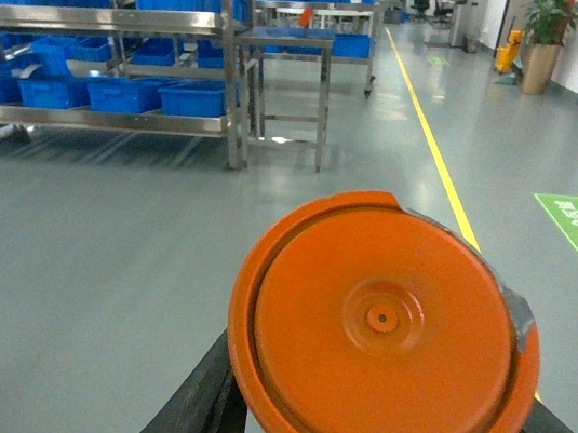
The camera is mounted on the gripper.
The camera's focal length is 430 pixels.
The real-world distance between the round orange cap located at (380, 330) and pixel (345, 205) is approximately 2 centimeters.
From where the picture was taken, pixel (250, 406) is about 6 centimeters away.
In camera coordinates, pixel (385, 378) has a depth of 6 centimeters.
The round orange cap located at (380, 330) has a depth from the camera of 7 centimeters.
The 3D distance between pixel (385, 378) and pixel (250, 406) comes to 2 centimeters.
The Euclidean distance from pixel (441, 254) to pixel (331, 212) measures 2 centimeters.
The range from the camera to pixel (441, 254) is 7 centimeters.
